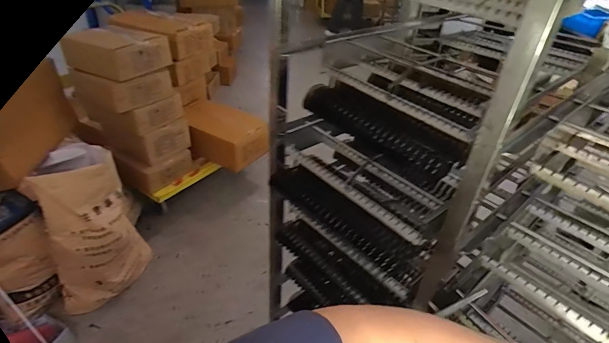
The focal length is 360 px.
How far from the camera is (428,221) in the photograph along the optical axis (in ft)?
1.64

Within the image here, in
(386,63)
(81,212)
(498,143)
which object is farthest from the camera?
(81,212)

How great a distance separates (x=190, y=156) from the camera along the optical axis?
1.91 meters

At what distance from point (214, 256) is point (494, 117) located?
1.71 meters

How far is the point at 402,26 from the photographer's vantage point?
30.39 inches

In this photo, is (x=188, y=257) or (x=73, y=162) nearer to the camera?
(x=73, y=162)

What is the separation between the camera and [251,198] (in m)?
2.11

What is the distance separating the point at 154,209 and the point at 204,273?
0.46 metres

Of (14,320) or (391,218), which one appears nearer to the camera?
(391,218)

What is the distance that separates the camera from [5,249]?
4.182ft

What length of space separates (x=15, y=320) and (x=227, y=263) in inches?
33.75

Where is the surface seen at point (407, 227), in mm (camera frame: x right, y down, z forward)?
(154, 83, 537)

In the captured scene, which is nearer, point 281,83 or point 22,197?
point 281,83

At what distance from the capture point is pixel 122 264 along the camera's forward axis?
146.8 cm

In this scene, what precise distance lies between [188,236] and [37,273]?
25.61 inches

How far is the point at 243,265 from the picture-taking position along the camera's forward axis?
1.85 meters

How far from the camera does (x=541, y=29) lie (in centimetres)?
30.5

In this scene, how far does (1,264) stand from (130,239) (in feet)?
1.36

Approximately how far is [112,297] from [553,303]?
1.59 metres

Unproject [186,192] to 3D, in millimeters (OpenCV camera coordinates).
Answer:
(-640, 113, 1938)

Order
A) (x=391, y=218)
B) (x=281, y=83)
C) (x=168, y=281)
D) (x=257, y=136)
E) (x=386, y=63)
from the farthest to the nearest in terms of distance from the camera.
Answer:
(x=257, y=136) → (x=168, y=281) → (x=386, y=63) → (x=281, y=83) → (x=391, y=218)

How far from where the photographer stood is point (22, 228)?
1.32 m

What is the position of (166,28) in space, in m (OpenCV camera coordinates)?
(-0.655, -0.675, 1.694)
